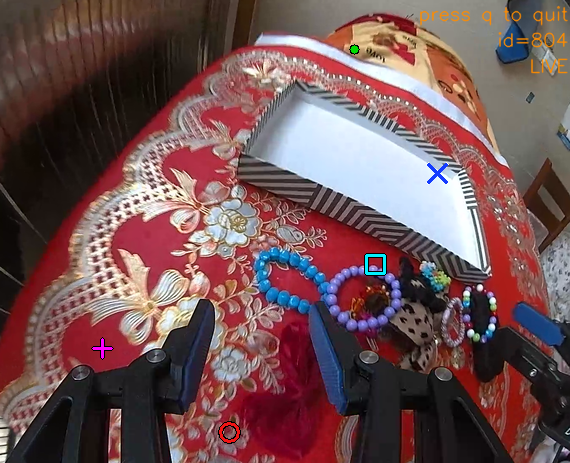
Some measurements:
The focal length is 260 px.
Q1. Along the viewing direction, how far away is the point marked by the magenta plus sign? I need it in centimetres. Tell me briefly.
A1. Approximately 14.8 centimetres.

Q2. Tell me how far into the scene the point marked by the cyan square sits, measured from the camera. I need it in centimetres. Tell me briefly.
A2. 25.5 centimetres or so.

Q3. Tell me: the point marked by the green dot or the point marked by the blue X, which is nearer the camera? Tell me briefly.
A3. The point marked by the blue X sits closer.

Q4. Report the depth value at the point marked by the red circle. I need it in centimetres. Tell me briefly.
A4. 14.2 centimetres from the camera.

